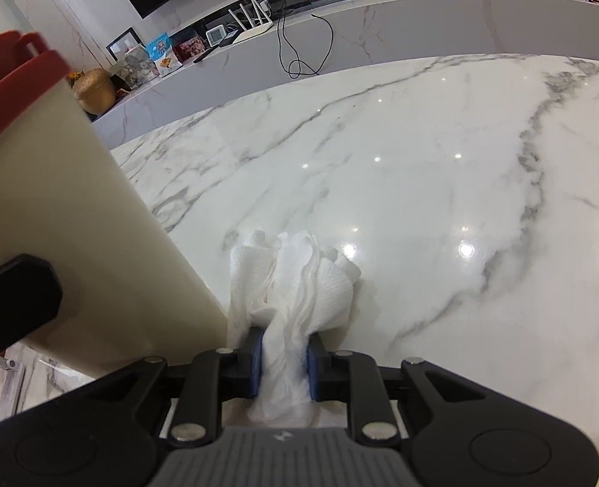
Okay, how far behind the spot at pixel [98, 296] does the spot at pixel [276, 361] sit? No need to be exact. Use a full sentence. The front-to-back separation from the spot at pixel [98, 296] back to the spot at pixel [276, 361] is 28 mm.
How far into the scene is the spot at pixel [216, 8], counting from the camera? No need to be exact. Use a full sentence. The camera's distance to the spot at pixel [216, 8] comes out to 1298 mm.
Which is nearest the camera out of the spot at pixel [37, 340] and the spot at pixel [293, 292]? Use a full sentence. Depth-wise, of the spot at pixel [37, 340] and the spot at pixel [293, 292], the nearer is the spot at pixel [37, 340].
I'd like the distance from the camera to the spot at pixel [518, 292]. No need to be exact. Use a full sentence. In camera coordinates, the spot at pixel [518, 292] has a depth of 135 mm.
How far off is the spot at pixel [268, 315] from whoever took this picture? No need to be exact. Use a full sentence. As far as I can tell, the spot at pixel [268, 315] is 120 mm from the camera.
